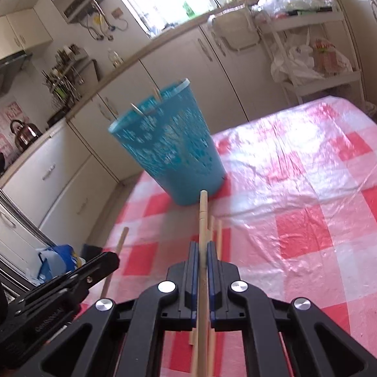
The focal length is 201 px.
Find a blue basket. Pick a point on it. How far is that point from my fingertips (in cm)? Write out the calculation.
Where the fingertips would meet: at (204, 254), depth ≈ 12.9 cm
Blue basket: at (175, 150), depth ≈ 23.5 cm
Forward = object depth − fingertip depth = 23.5 − 12.9 = 10.6 cm
Right of the fingertips ≈ -3.4 cm
Down from the fingertips ≈ -9.5 cm
Distance = √(forward² + right² + down²) = √(10.6² + (-3.4)² + (-9.5)²) = 14.6 cm
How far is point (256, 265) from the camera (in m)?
0.19
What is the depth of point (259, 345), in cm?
4.7
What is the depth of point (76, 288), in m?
0.11
